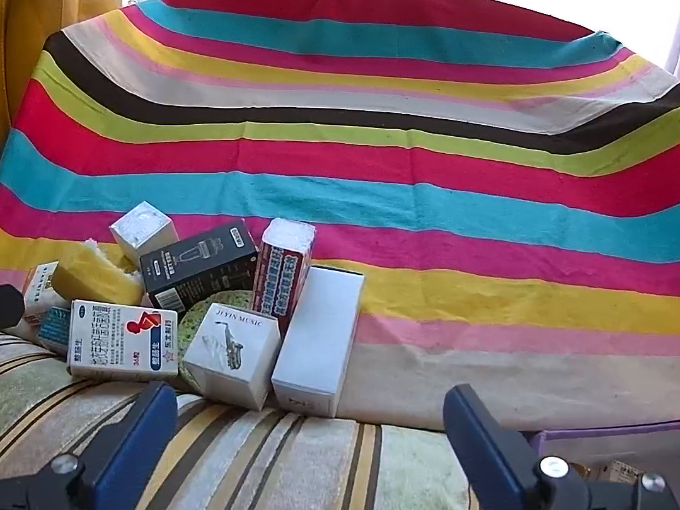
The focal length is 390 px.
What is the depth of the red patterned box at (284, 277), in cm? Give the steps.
Physical span ≈ 2.9 cm
Edge pixels: (255, 272), (304, 281)
Apparent span = sqrt((304 - 255)^2 + (281 - 272)^2) = 50 px
Distance from the camera = focal length * physical span / apparent span = 390 * 2.9 / 50 = 22.6 cm
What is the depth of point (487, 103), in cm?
47.9
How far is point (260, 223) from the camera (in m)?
0.333
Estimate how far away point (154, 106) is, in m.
0.484
